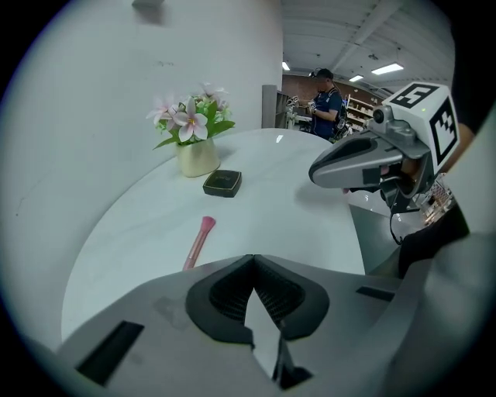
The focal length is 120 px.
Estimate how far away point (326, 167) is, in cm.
11.4
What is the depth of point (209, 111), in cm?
18.5
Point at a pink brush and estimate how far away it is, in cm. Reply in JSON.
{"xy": [199, 241], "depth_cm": 15.1}
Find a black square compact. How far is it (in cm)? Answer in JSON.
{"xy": [222, 184], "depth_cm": 20.9}
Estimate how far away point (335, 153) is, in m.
0.12
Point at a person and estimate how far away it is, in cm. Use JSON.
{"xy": [325, 105], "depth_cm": 112.6}
